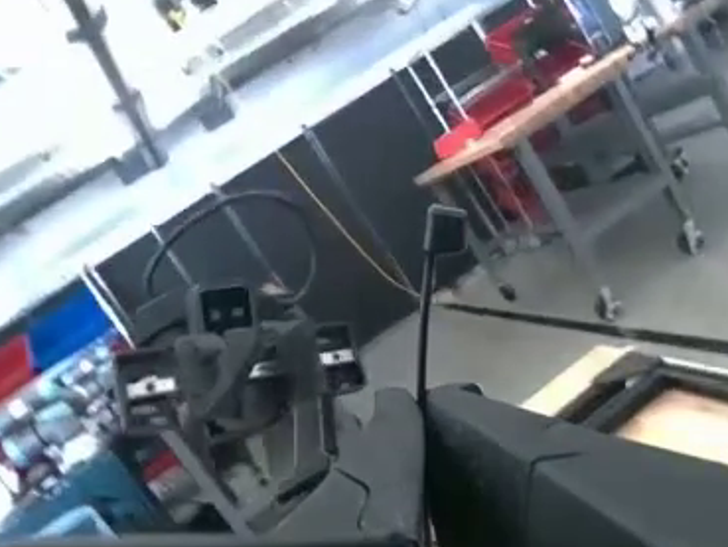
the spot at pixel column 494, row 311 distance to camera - 3.98 metres
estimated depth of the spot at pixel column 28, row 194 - 4.37 metres
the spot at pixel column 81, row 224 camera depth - 4.48 metres
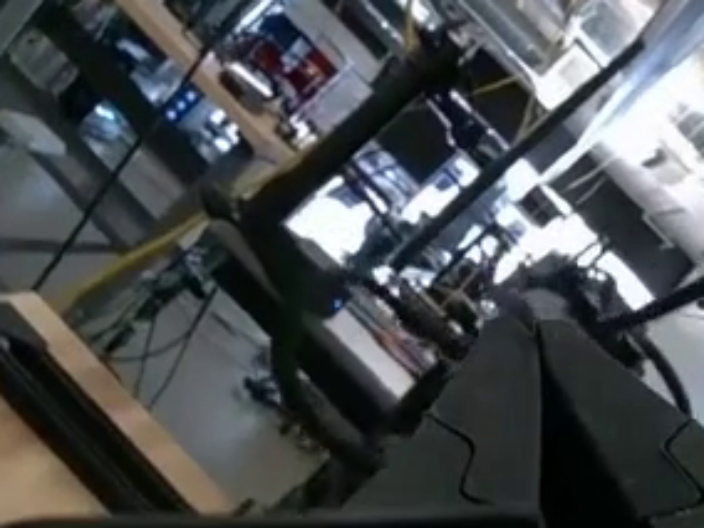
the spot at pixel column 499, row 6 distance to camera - 5.11 metres
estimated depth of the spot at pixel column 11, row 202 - 3.25 metres
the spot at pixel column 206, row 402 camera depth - 3.24 metres
